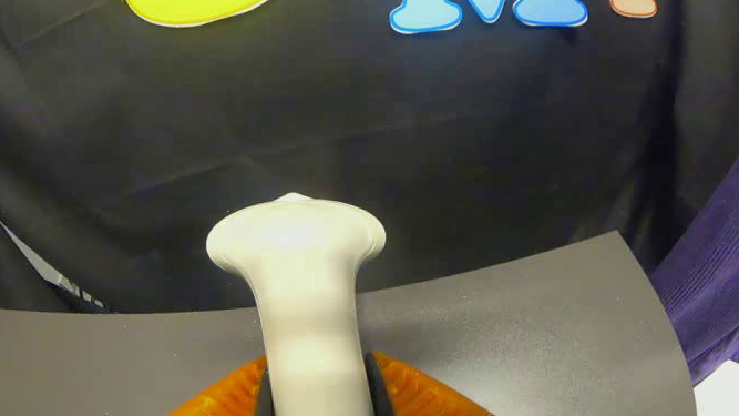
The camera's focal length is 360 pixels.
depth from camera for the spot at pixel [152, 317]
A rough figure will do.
About 7 inches
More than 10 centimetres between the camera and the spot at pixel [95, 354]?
Yes
